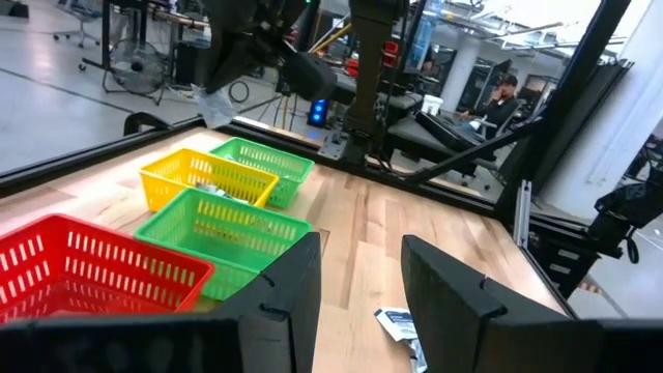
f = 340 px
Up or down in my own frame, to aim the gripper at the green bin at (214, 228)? Move down.
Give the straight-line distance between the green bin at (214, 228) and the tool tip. I estimate 344 millimetres.
